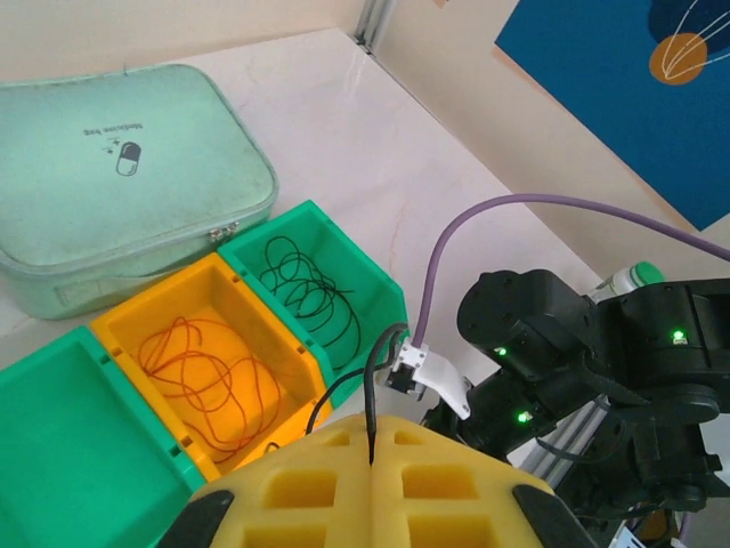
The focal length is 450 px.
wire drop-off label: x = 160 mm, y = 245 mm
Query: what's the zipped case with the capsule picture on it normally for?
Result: Storing and carrying medicines
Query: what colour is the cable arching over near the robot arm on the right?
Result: That cable is purple.
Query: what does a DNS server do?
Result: Translates domain names into IP addresses
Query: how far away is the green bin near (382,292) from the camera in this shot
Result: 0.466 m
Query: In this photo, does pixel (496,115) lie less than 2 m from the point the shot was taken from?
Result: yes
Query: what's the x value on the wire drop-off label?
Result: 160 mm
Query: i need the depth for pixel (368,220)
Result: 0.599 m
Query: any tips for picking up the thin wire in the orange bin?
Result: Pinch it gently, lift slowly, avoid snagging
